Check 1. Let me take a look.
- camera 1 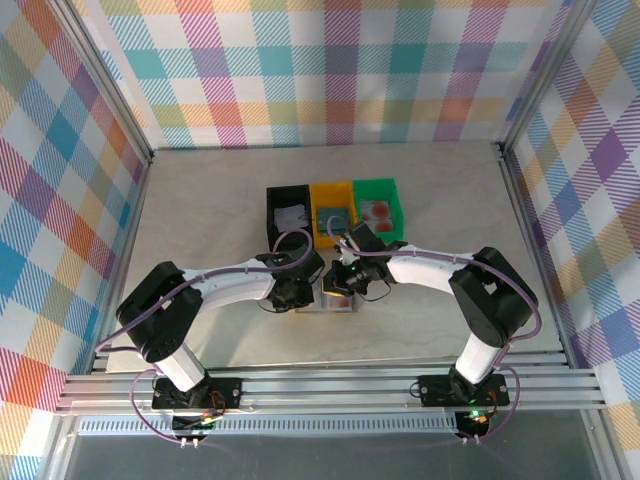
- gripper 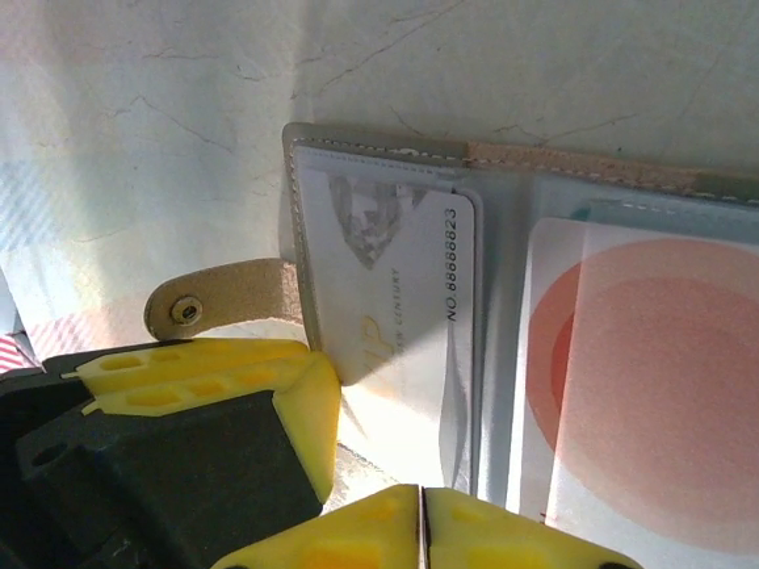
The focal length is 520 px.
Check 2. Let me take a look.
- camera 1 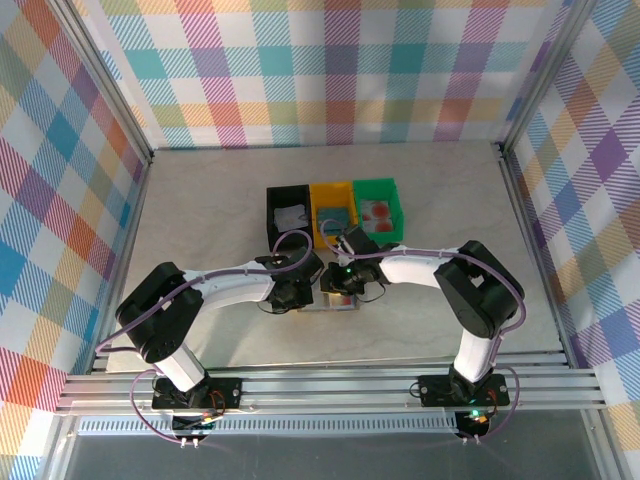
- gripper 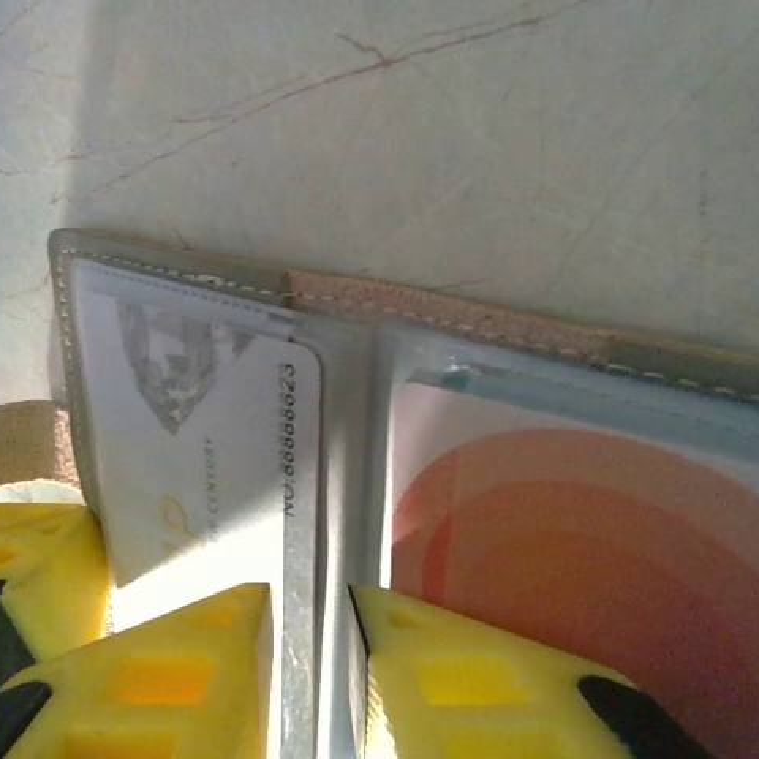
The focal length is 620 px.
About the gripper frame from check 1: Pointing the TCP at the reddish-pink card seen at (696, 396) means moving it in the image up.
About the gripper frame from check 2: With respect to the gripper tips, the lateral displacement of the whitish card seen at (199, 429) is 1.9 cm left.
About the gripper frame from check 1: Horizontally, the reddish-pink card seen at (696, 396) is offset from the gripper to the right.
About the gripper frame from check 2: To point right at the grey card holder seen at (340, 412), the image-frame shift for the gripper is up.
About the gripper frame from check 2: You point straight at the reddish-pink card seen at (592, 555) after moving 3.3 cm right and 2.1 cm up.
